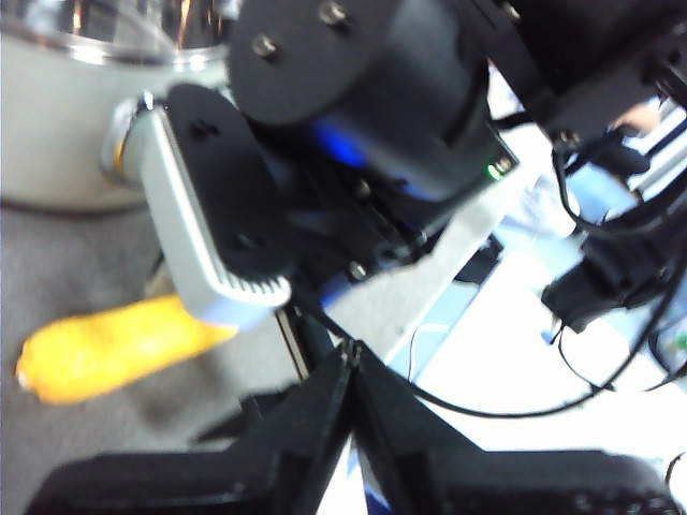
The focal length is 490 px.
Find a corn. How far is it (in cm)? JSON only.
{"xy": [108, 348], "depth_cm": 26.4}
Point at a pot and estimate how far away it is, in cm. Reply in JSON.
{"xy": [64, 119], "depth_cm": 25.7}
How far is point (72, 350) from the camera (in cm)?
25.5
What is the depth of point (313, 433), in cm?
8.4
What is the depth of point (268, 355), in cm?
34.0
